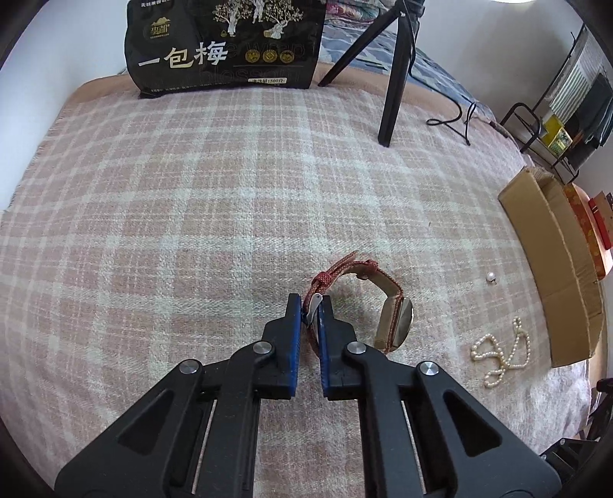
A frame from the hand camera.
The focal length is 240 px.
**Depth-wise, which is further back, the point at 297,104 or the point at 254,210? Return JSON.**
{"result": "point at 297,104"}

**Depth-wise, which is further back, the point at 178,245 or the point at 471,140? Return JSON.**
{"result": "point at 471,140"}

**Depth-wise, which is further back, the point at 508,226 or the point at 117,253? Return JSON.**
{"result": "point at 508,226"}

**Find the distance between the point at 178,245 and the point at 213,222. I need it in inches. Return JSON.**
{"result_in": 1.1}

